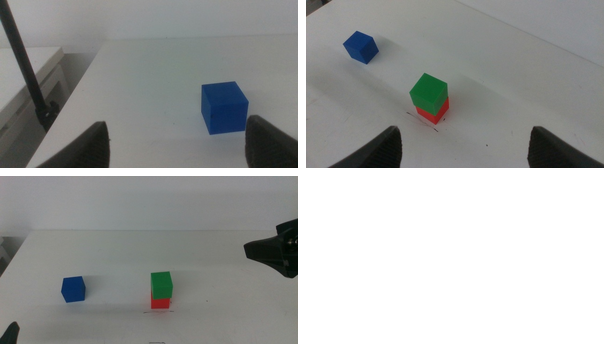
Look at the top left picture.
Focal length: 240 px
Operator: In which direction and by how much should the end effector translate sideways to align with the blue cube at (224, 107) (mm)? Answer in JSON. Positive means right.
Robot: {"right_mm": 64}
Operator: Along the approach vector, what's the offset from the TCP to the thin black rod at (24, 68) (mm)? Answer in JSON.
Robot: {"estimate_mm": 315}
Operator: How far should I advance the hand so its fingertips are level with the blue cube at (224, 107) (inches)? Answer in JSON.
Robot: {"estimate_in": 6.7}
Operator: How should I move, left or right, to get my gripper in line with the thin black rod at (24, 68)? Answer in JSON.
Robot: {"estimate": "left"}
